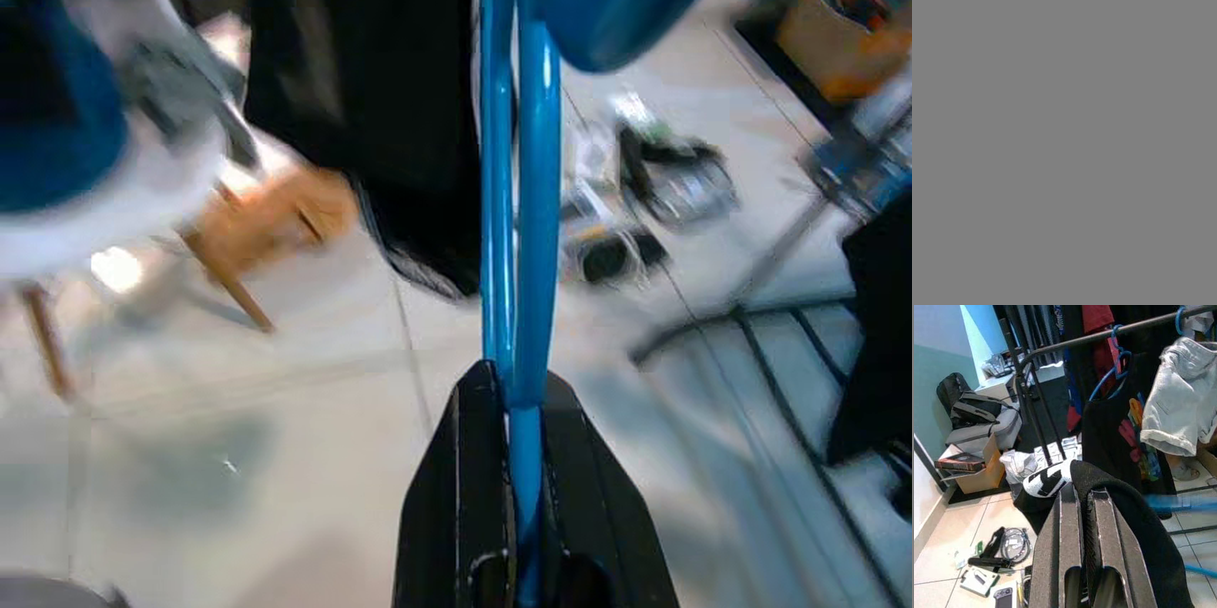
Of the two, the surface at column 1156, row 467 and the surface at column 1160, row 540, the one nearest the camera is the surface at column 1160, row 540.
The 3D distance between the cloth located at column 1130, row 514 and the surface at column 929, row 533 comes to 167 cm.
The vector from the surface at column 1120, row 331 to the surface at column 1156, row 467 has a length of 43 cm.
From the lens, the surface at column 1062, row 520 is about 8 cm away.
